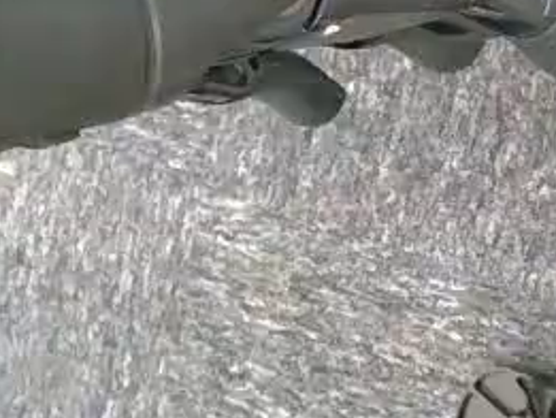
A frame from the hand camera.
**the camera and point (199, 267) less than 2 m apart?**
yes

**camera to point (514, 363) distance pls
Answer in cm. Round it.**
Roughly 64 cm.

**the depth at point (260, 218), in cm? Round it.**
Roughly 78 cm.

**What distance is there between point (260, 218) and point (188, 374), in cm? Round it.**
Close to 16 cm.

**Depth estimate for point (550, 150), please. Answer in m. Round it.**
Estimated at 0.62 m.

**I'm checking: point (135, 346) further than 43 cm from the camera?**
yes

